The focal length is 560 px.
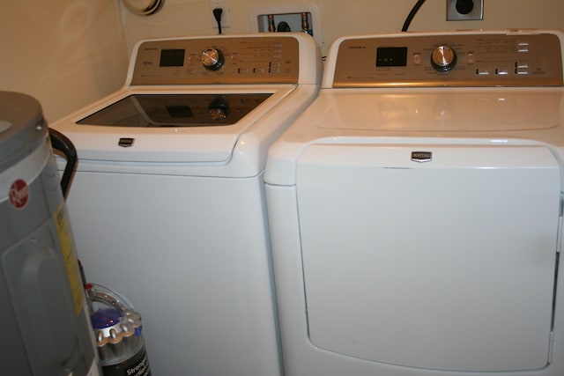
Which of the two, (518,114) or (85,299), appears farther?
(518,114)

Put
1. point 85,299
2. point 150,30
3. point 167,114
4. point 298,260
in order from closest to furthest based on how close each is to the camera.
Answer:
point 85,299 → point 298,260 → point 167,114 → point 150,30

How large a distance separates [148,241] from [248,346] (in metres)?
0.37

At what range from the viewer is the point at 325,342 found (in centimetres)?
135

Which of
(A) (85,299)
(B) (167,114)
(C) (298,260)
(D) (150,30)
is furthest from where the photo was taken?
(D) (150,30)

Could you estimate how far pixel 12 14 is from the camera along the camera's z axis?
1618 millimetres

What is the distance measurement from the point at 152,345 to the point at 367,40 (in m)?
1.06

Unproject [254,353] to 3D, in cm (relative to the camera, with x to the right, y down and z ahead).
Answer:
(-7, 43, 145)

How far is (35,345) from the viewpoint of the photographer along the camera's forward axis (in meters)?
0.88

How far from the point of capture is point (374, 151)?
114 centimetres

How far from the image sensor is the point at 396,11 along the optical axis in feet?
6.14

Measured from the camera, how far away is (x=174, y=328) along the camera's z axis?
150 centimetres

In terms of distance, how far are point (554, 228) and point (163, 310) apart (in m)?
0.96

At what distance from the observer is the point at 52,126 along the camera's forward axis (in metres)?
1.44

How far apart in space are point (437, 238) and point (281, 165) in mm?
352

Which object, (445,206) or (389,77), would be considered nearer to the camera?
(445,206)

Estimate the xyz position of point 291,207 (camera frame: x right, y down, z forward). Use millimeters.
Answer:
(20, 41, 1204)

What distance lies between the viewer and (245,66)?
1697 mm

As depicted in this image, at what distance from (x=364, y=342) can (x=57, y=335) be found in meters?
0.70

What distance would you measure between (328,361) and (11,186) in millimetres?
878

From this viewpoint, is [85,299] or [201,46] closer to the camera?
[85,299]

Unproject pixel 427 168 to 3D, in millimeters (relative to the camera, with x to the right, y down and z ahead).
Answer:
(284, -38, 1096)

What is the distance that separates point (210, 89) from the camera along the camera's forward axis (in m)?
1.70
